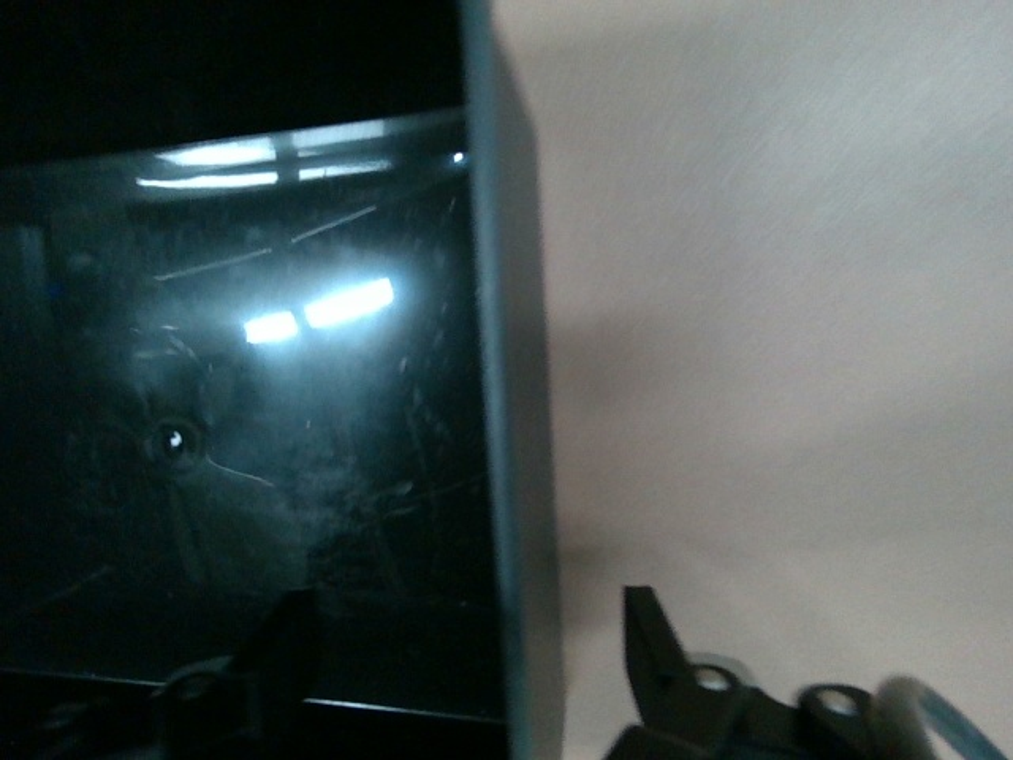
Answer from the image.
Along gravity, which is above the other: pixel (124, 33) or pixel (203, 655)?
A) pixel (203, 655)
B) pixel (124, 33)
B)
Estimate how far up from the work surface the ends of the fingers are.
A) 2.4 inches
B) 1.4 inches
A)
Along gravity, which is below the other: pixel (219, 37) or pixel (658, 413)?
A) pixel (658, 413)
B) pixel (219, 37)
A)
